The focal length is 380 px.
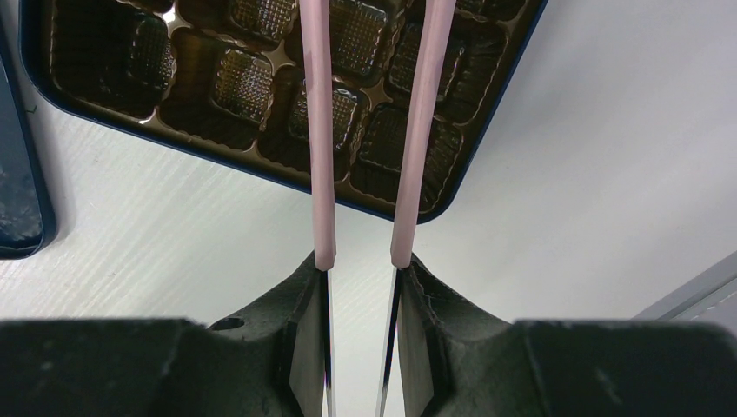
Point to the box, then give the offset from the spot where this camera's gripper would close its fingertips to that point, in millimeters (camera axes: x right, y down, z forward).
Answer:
(262,169), offset (-44, -34, 15)

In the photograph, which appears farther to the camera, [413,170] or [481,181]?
[481,181]

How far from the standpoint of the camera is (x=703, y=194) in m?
0.230

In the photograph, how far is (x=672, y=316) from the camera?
273 mm

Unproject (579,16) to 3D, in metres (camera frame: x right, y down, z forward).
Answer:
(0.111, -0.101, 0.194)

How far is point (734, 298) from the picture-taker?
0.273 metres

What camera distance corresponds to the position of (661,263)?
0.247 meters

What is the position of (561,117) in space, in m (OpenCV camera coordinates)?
(0.111, -0.053, 0.213)

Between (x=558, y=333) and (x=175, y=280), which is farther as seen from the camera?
(x=175, y=280)

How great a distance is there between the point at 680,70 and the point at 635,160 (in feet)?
0.169

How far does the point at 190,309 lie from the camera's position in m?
0.254

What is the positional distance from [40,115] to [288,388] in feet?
0.780

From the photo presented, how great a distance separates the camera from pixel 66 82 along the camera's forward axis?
6.06 inches

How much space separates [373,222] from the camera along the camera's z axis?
0.233m

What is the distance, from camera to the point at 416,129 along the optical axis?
0.106 m

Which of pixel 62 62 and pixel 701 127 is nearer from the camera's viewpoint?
pixel 62 62

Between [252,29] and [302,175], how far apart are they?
0.066 m

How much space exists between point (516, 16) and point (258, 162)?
12.2cm
